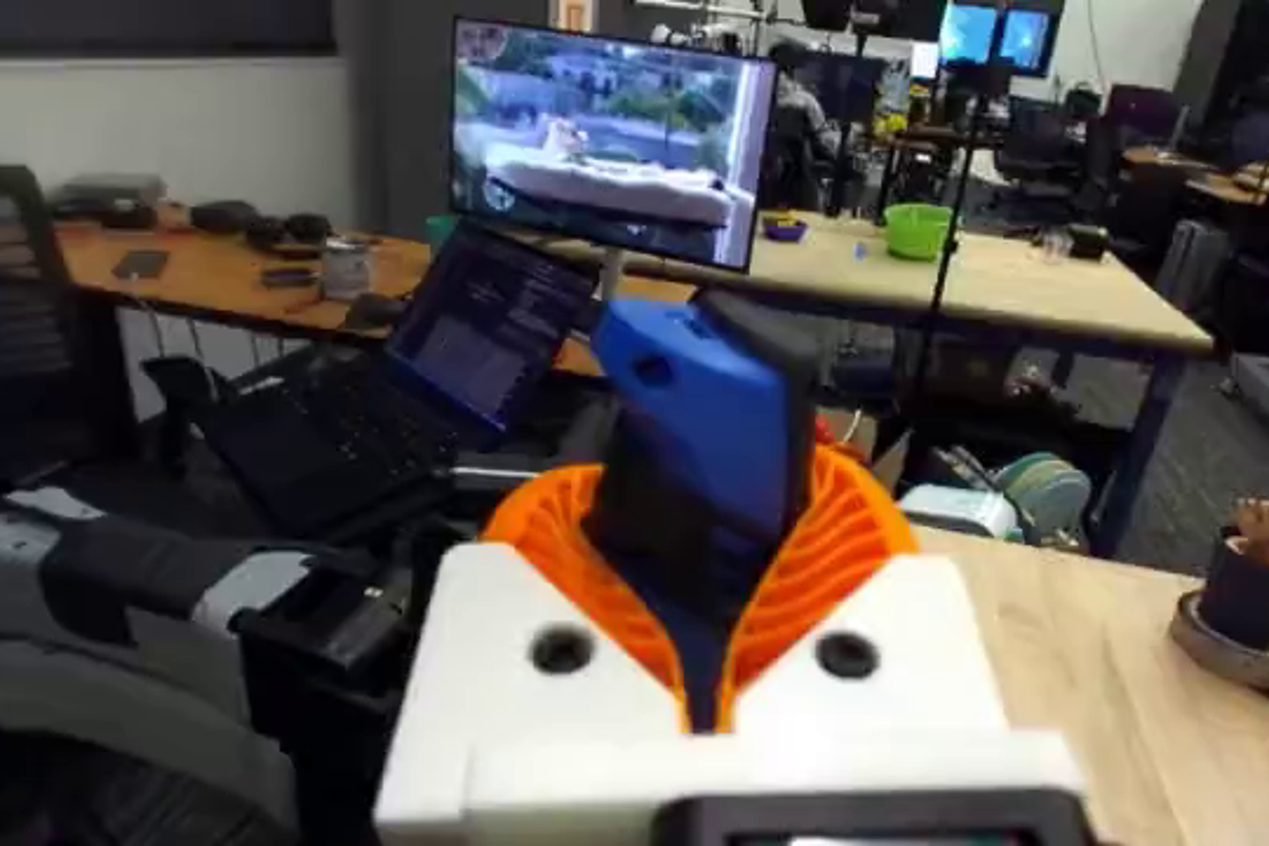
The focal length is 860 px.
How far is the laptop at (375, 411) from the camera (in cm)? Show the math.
True size ≈ 41.7 cm
Edges: (255, 502), (571, 266)
Size in the image = sqrt((571 - 255)^2 + (502 - 266)^2) = 394 px
Distance = focal length * true size / size in the image = 860 * 41.7 / 394 = 91.0 cm
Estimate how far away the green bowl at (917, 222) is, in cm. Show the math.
True size ≈ 17.6 cm
Edges: (887, 232), (948, 232)
Size in the image = 948 - 887 = 61 px
Distance = focal length * true size / size in the image = 860 * 17.6 / 61 = 248.1 cm
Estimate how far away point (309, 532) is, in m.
0.793
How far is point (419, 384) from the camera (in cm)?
104.2
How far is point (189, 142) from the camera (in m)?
2.711
